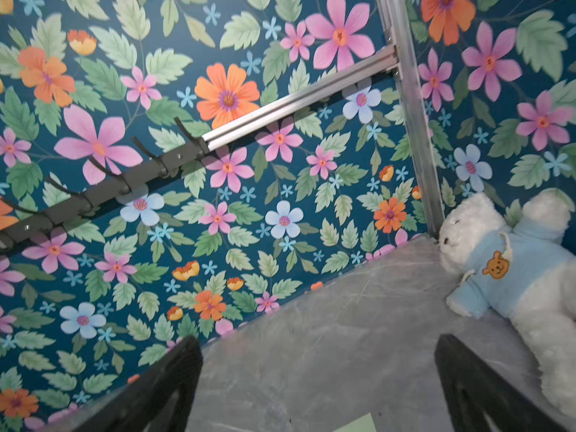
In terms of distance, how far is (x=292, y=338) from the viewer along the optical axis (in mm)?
509

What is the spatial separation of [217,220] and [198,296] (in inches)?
7.47

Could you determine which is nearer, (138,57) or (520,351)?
(520,351)

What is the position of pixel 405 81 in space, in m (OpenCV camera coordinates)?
(0.237, -0.253, 0.458)

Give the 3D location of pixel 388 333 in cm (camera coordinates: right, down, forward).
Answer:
(17.9, 19.2, 41.2)

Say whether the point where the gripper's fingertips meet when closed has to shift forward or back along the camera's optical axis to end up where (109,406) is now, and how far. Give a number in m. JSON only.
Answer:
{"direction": "back", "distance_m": 0.029}

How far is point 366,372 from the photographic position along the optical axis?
1.246ft

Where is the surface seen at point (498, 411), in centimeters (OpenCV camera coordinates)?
(5.1, 4.4, 5.5)

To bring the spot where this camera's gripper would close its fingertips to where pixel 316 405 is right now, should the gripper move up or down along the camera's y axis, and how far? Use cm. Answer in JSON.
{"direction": "down", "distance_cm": 22.4}

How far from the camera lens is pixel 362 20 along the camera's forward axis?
0.425 metres

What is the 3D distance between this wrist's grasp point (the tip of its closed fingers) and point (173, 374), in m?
0.049

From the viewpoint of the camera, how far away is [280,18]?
419 mm

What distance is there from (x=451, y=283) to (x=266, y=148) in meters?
0.437

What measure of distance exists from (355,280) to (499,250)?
11.38 inches

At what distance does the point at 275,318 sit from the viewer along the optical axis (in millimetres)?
591

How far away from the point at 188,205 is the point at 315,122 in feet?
1.020

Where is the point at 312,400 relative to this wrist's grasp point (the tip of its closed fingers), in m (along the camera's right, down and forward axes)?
(0.030, 0.223, 0.290)

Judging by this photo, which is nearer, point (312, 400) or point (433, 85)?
point (312, 400)

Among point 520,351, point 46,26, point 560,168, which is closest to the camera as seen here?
point 560,168

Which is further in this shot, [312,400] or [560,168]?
[312,400]

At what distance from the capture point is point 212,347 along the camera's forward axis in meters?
0.619

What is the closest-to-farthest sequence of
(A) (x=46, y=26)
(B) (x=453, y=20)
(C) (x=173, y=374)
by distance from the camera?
1. (C) (x=173, y=374)
2. (B) (x=453, y=20)
3. (A) (x=46, y=26)

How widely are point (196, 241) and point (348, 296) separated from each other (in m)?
0.358

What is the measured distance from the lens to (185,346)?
9.5cm

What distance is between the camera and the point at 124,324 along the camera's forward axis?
0.615 m

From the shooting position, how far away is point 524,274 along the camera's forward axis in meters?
0.303

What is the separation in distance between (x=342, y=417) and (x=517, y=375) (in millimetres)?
237
